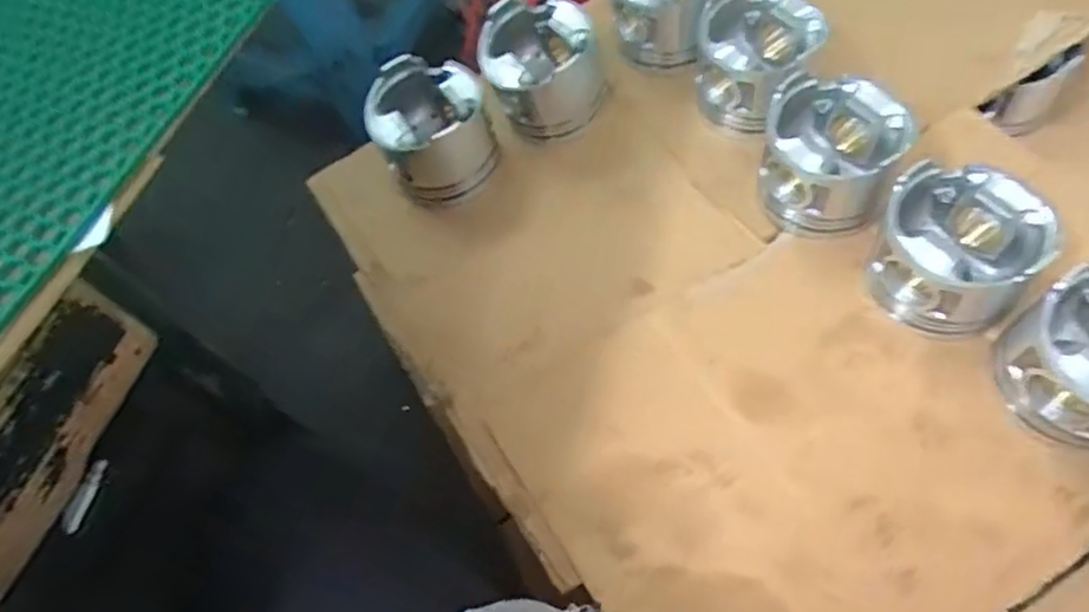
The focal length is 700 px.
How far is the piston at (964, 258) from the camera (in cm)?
55.2
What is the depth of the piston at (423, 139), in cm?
68.5
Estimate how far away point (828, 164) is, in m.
0.552
